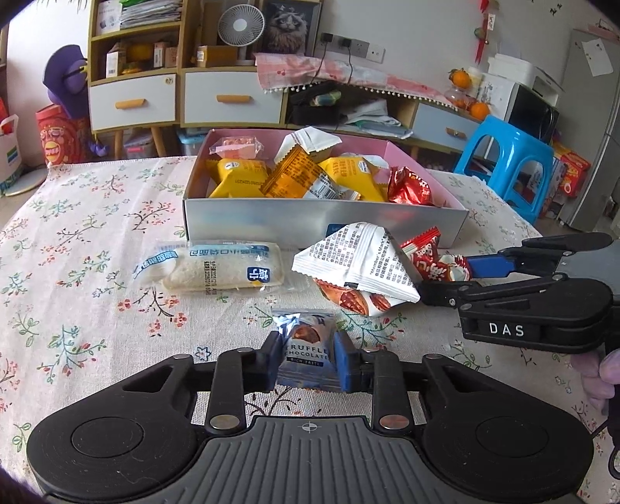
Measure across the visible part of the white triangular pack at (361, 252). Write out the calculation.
True size ≈ 3.9 cm
Endpoints: (354, 288), (368, 223)
Size in the image = √((368 - 354)² + (288 - 223)²) = 66 px
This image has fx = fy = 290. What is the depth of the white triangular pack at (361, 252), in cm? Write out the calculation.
Distance = focal length · true size / size in the image = 290 · 3.9 / 66 = 17.1 cm
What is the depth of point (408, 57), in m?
1.083
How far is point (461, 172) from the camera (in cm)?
110.9
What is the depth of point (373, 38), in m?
1.012
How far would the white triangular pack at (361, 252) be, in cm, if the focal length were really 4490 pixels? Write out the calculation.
Distance = focal length · true size / size in the image = 4490 · 3.9 / 66 = 265.3 cm
